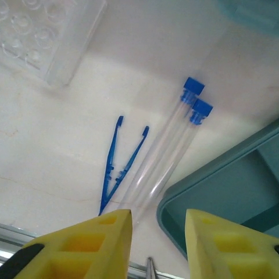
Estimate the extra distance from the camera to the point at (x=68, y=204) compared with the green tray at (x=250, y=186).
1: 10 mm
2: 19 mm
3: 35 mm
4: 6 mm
3
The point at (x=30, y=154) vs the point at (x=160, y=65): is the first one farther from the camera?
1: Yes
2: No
1
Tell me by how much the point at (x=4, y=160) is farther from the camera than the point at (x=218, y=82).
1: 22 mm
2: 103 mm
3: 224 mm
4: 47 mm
4
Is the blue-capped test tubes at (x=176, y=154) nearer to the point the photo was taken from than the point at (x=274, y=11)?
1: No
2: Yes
1
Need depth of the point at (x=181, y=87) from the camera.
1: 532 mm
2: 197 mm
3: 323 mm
2
